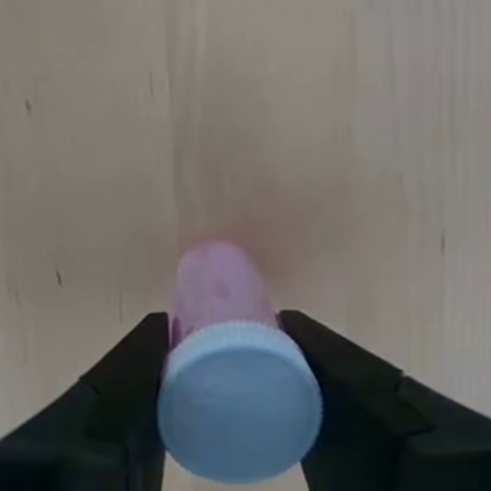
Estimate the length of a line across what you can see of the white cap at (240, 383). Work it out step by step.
Physical size ~ 2.6 cm
Edges: (240, 322), (240, 482)
Size in the image = 482 - 322 = 160 px
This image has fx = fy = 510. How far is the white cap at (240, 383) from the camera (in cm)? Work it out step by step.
Depth = focal length * physical size / size in the image = 510 * 2.6 / 160 = 8.3 cm
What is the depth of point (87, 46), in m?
0.129
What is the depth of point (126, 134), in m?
0.134
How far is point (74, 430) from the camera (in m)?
0.060
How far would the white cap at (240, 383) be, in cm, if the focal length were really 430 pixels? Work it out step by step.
Depth = focal length * physical size / size in the image = 430 * 2.6 / 160 = 7.0 cm
